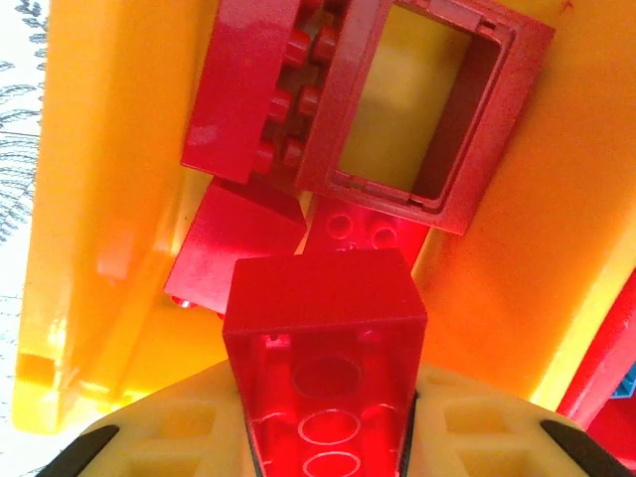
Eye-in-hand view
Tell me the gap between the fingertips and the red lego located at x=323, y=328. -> Approximately 3.8 centimetres.
